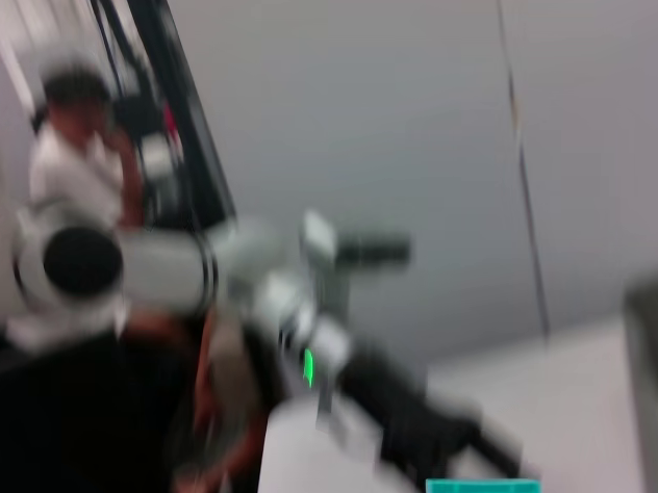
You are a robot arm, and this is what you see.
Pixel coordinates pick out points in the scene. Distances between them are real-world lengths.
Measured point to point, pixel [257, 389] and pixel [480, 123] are 73.5 cm apart.
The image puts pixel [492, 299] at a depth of 91.7 cm.
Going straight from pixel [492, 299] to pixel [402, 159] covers 24.6 cm.
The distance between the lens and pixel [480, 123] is 83.0 cm.
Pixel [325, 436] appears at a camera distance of 76.5 cm.
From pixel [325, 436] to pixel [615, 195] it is 49.2 cm.
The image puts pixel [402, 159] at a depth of 86.0 cm.
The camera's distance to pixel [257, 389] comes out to 129.3 cm.
